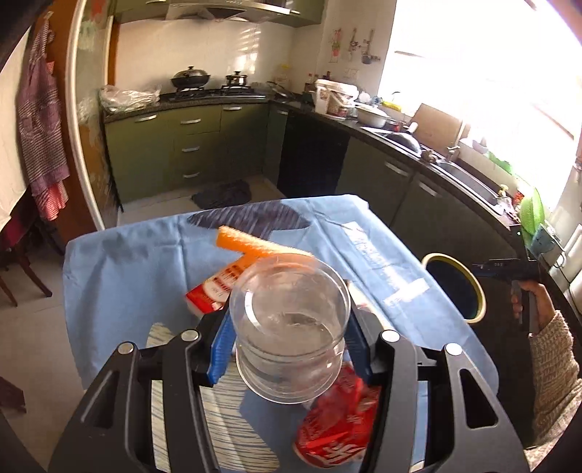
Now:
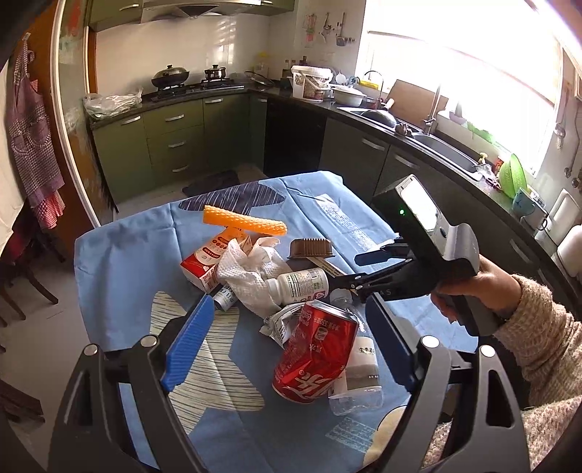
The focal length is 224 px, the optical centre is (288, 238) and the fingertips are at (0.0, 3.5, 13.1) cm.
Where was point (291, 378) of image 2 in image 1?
[318, 444]
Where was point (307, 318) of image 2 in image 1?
[349, 383]
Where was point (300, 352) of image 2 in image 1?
[333, 418]
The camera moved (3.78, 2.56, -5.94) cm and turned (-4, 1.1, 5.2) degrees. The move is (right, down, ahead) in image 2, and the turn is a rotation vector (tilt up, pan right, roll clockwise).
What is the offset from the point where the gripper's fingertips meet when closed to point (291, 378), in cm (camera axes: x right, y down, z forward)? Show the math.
In image 1: (318, 444)
Lens distortion: too large to triangulate
Estimated depth ≈ 19.2 cm
Right of the camera ≈ 0.2 cm
Down from the camera ≈ 14.0 cm
Offset = (right, down, depth) − fingertips = (0.2, 14.0, 19.2) − (0.0, 3.5, 13.1) = (0.2, 10.5, 6.1) cm
Between the fingers? no
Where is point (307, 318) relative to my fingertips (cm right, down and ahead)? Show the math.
In image 1: (349, 383)
Lens distortion: too large to triangulate
Estimated depth ≈ 20.7 cm
Right of the camera ≈ 1.8 cm
Down from the camera ≈ 7.7 cm
Offset = (right, down, depth) − fingertips = (1.8, 7.7, 20.7) − (0.0, 3.5, 13.1) = (1.8, 4.2, 7.6) cm
Between the fingers? no
